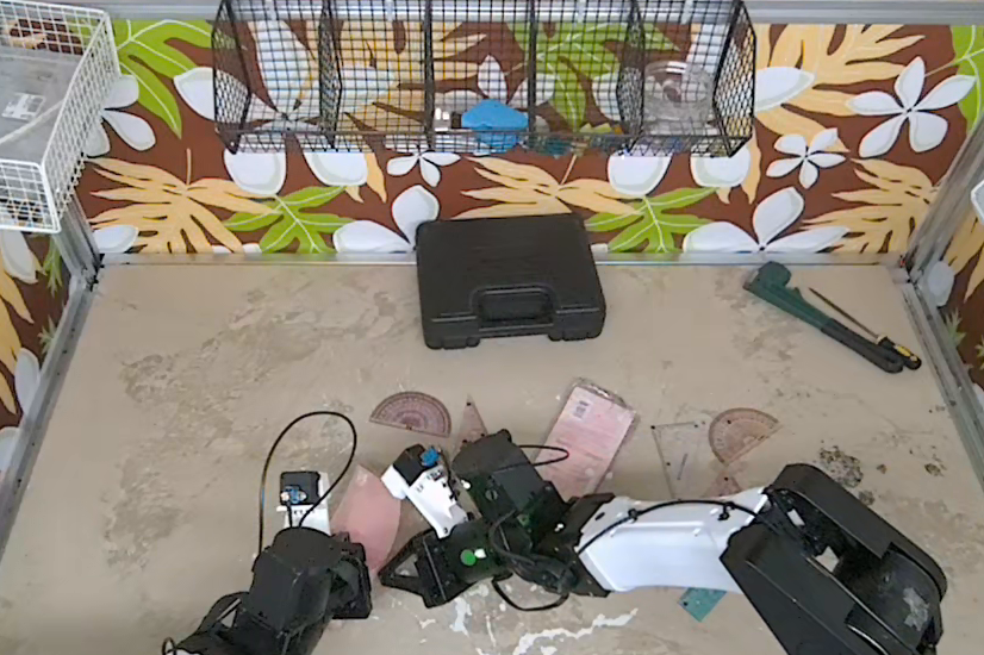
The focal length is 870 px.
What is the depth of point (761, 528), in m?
0.570
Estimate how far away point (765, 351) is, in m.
1.136
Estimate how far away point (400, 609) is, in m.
0.913
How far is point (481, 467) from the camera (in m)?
0.765
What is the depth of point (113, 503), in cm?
99.3
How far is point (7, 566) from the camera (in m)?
0.960
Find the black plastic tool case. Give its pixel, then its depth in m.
(478, 275), 1.171 m
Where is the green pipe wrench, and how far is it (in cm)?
(770, 280), 119.5 cm
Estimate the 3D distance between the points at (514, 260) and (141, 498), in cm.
56.1
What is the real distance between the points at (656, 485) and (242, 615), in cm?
51.2
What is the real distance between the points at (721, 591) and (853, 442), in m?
0.547
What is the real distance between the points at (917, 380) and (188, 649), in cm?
92.7
